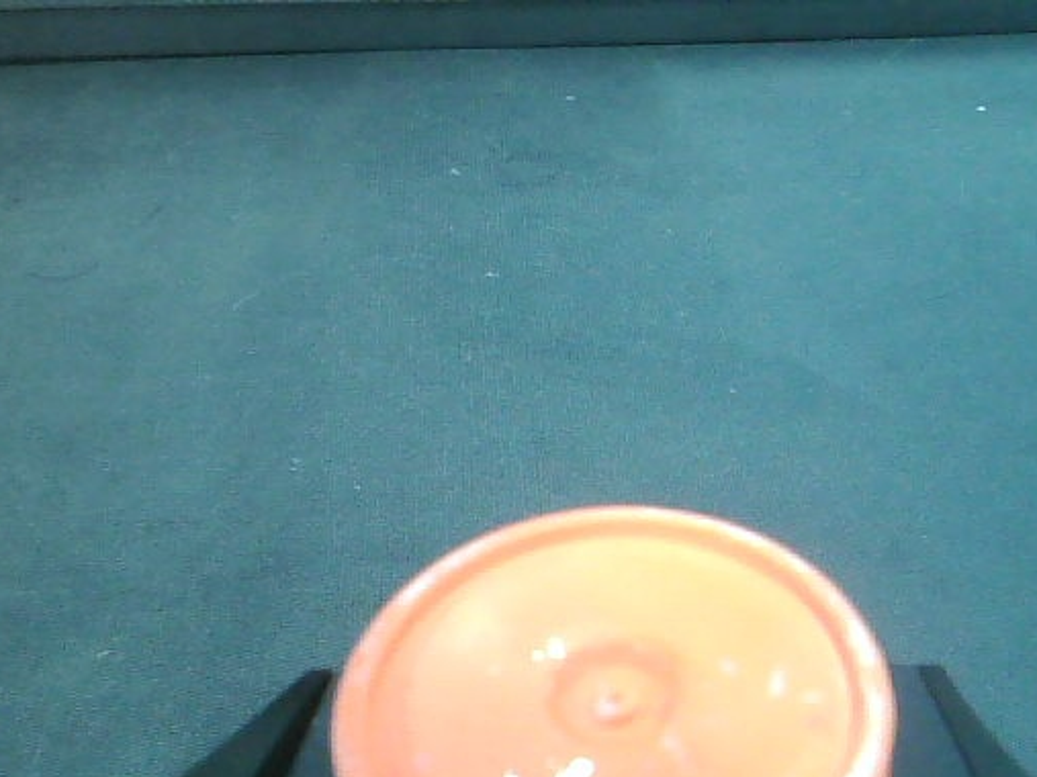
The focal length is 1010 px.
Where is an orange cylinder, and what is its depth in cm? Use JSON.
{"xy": [616, 724], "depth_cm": 8.2}
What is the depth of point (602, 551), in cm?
9.7
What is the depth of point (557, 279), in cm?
62.2
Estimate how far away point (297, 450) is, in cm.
52.5
